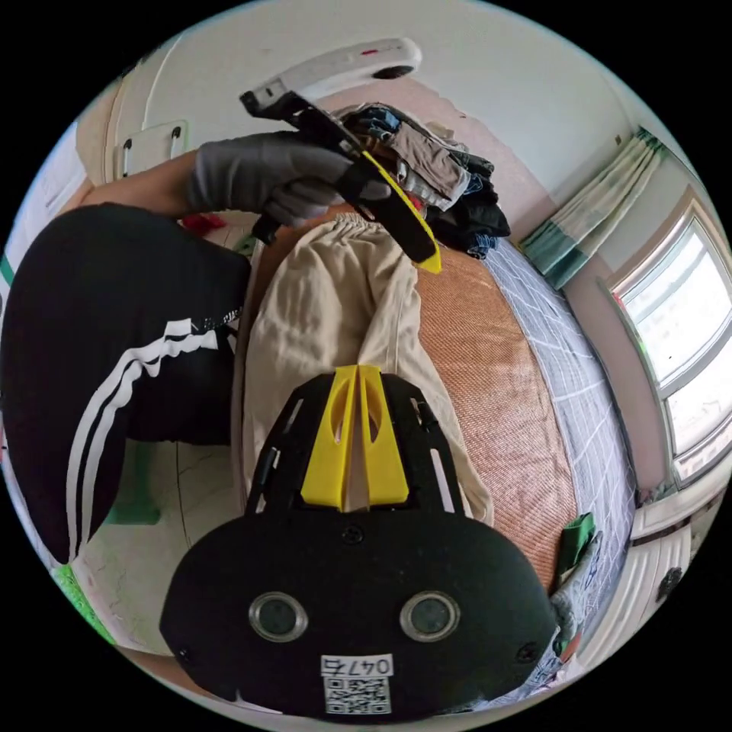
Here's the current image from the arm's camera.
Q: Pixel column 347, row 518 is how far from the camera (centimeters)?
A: The distance from the camera to pixel column 347, row 518 is 4.8 cm.
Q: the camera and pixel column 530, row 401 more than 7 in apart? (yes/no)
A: Yes.
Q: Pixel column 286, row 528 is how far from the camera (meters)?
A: From the lens, pixel column 286, row 528 is about 0.045 m away.
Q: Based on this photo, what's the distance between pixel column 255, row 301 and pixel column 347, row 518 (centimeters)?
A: Measured point to point, pixel column 255, row 301 and pixel column 347, row 518 are 25.3 cm apart.
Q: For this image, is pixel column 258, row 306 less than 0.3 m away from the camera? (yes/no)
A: Yes.
